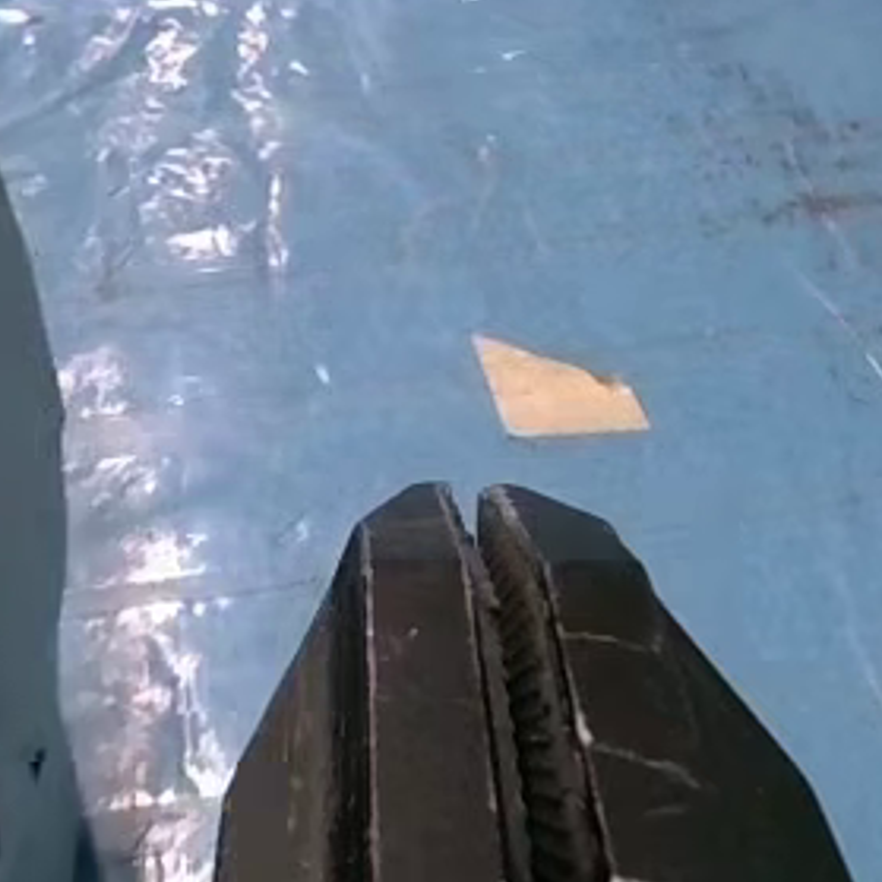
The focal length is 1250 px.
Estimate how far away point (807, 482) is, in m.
0.201
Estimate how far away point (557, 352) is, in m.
0.228
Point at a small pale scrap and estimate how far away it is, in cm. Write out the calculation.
Position in the image: (557, 387)
Endpoints: (485, 381), (642, 432)
Size in pixels = √((642 - 485)² + (432 - 381)²) = 165 px
True size ≈ 2.9 cm
Depth = focal length · true size / size in pixels = 1250 · 2.9 / 165 = 22.0 cm
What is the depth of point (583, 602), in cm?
7.5
